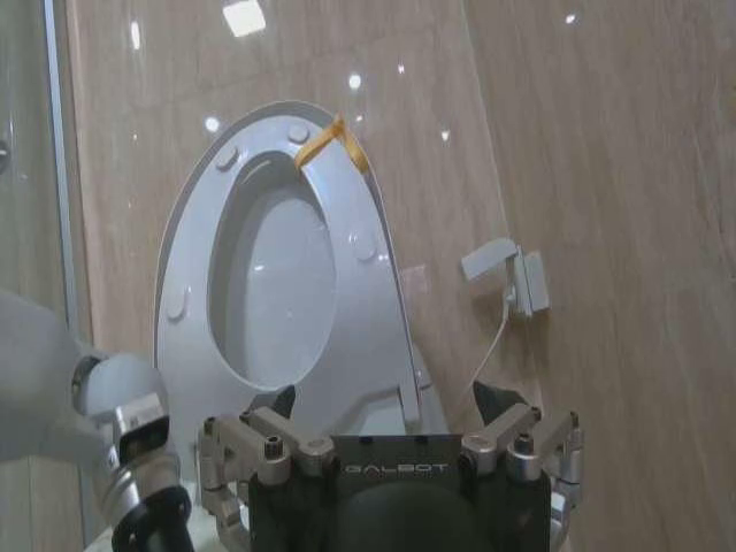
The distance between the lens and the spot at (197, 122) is 0.95 m.
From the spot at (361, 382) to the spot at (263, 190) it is 0.32 m.
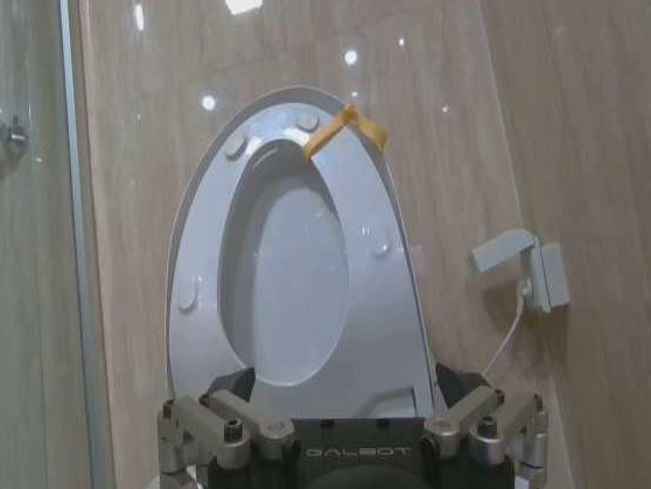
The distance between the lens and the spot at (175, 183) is 0.97 m.
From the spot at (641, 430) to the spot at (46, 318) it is 1.18 m.
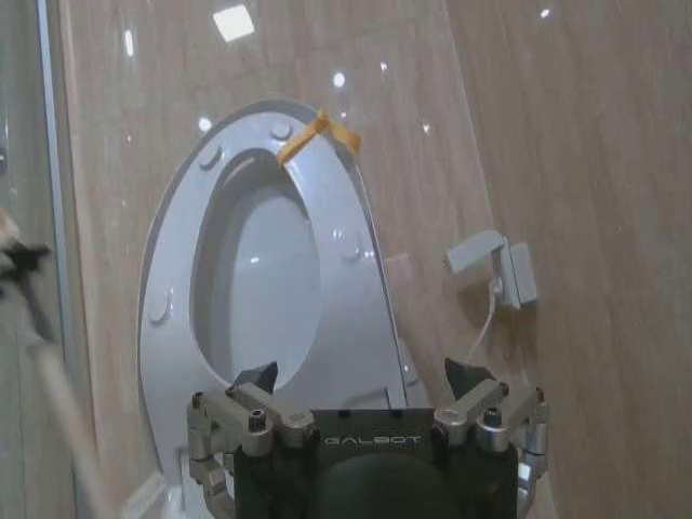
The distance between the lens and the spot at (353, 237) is 0.49 m.
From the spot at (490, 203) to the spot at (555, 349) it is 0.28 m.
